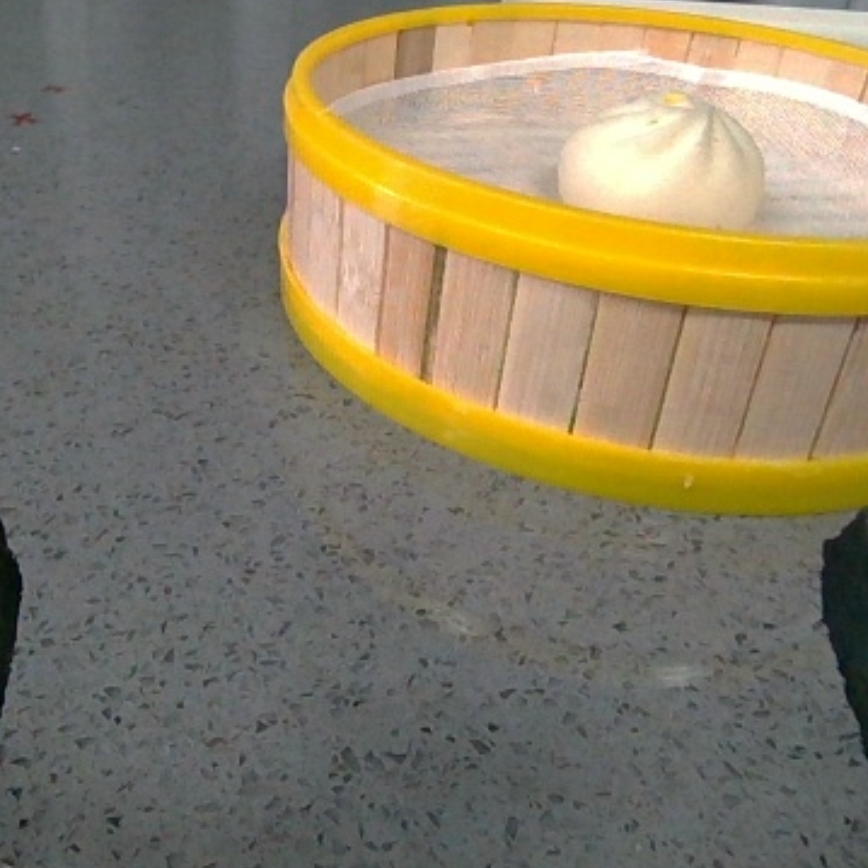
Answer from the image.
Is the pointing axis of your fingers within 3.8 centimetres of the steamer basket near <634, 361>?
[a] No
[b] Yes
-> a
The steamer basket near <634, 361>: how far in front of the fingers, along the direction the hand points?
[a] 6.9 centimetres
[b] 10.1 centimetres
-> b
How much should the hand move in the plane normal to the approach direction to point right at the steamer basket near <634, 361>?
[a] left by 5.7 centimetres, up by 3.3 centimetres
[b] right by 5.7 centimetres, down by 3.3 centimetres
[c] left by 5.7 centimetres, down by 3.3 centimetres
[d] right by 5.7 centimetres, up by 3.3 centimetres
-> b
